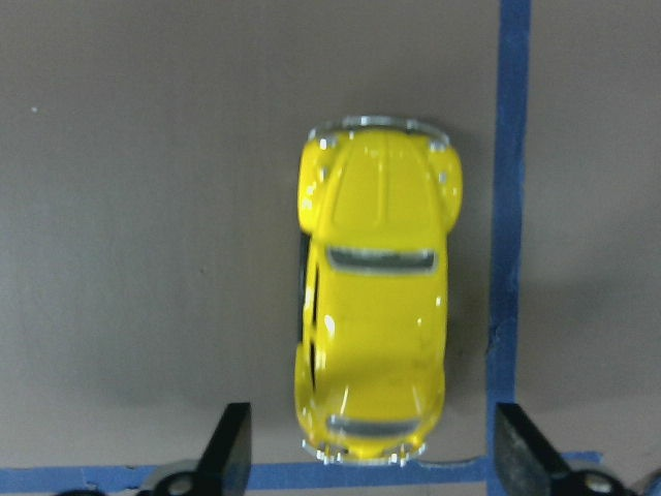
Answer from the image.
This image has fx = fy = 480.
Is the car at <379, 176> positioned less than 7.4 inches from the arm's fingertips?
yes
